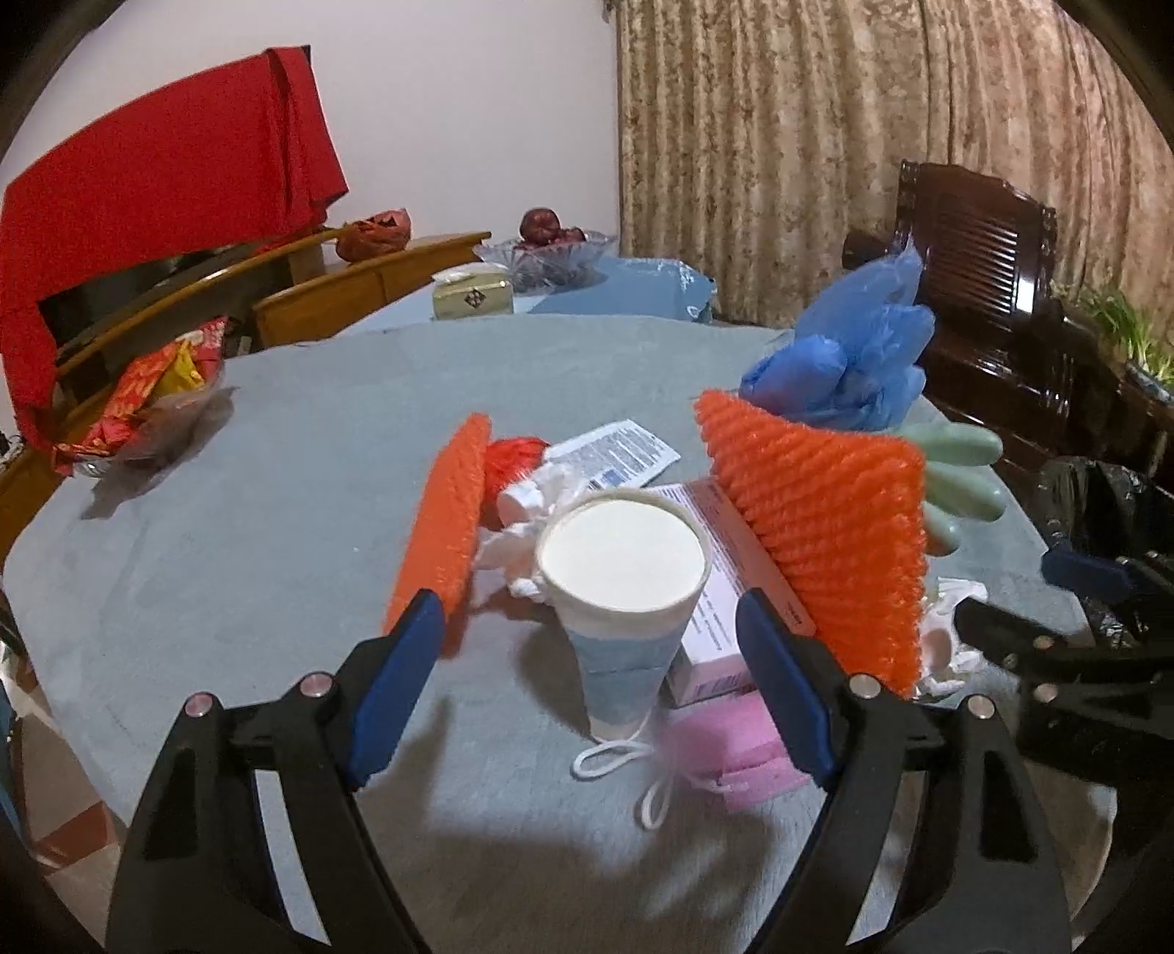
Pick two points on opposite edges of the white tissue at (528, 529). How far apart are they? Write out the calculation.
True size ~ 5.7 cm
Opposite edges: (507, 585), (555, 462)
Size in the image = sqrt((555 - 507)**2 + (585 - 462)**2) = 132 px
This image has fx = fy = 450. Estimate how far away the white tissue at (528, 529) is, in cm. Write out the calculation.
Depth = focal length * true size / size in the image = 450 * 5.7 / 132 = 19.4 cm
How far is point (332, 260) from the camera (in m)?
1.285
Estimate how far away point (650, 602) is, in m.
0.119
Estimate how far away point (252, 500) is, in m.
0.289
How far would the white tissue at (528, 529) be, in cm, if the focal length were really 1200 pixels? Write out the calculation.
Depth = focal length * true size / size in the image = 1200 * 5.7 / 132 = 51.8 cm
